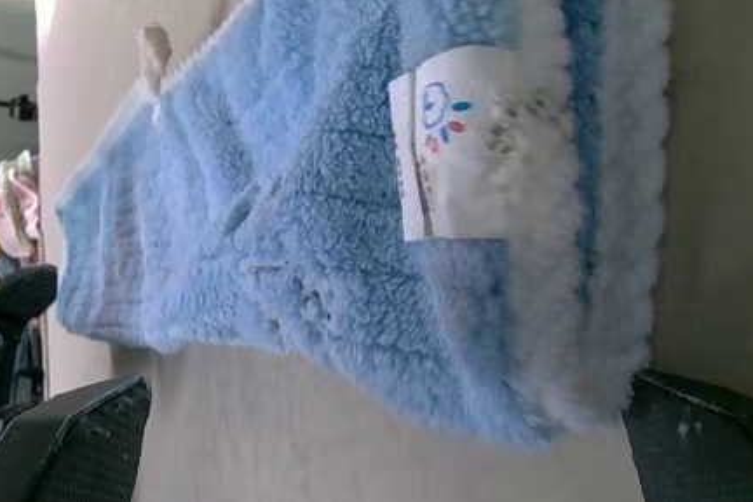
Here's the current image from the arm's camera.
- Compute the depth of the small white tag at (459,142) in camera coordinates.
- 8.6 cm from the camera.
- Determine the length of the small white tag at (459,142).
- It comes to about 2.4 cm.
